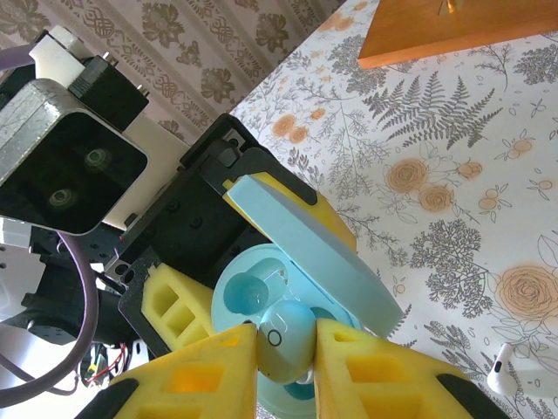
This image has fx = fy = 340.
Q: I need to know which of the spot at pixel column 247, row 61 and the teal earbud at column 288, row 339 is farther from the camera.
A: the spot at pixel column 247, row 61
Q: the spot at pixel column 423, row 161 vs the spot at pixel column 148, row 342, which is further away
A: the spot at pixel column 423, row 161
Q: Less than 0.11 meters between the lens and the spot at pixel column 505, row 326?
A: nope
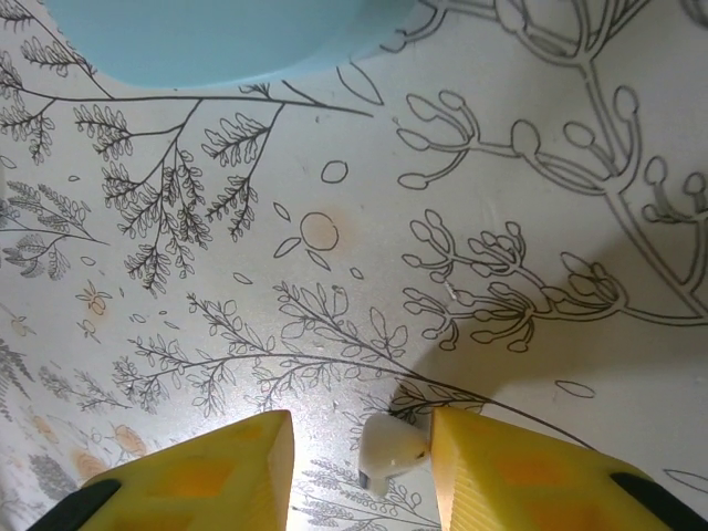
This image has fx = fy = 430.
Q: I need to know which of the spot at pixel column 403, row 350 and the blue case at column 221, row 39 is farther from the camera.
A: the spot at pixel column 403, row 350
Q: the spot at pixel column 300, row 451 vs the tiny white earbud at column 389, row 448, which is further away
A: the spot at pixel column 300, row 451
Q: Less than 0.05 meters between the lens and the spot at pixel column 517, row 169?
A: nope
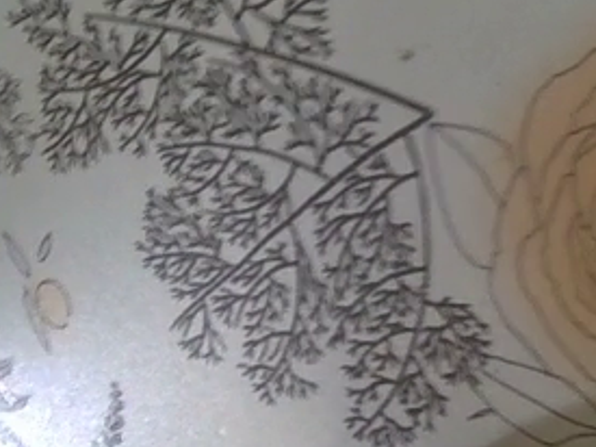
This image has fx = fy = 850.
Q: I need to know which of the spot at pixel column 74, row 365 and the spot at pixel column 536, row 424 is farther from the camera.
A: the spot at pixel column 74, row 365
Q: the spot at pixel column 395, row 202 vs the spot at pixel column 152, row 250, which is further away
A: the spot at pixel column 152, row 250
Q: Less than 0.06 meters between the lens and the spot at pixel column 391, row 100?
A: nope
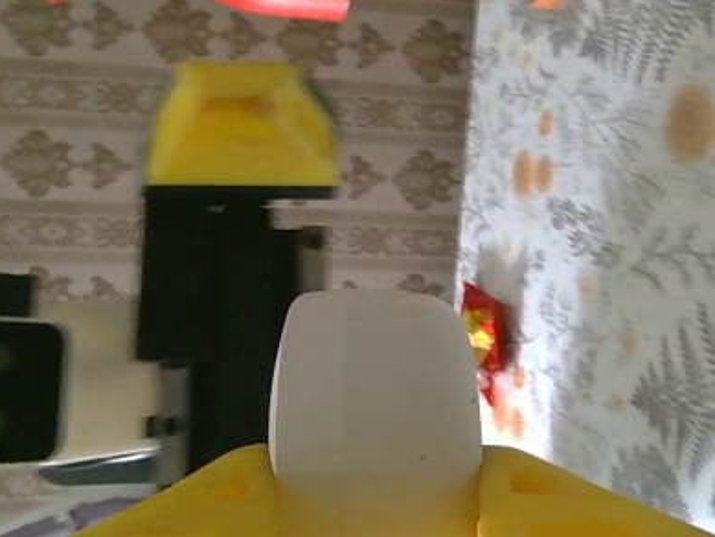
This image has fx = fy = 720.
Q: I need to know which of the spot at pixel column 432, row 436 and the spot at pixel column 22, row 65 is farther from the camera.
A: the spot at pixel column 22, row 65
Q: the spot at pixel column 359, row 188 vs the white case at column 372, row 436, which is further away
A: the spot at pixel column 359, row 188
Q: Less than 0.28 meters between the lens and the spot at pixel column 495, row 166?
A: nope
